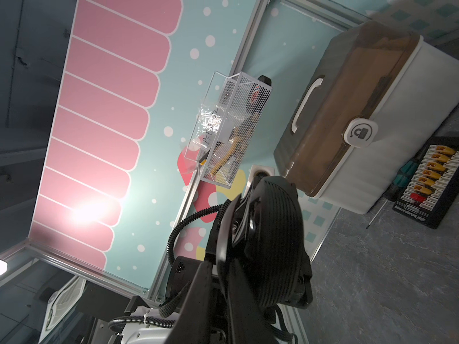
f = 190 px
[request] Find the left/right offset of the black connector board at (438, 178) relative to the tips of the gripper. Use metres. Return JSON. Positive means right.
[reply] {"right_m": 0.362}
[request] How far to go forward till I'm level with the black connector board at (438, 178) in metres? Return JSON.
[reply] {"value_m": 0.219}
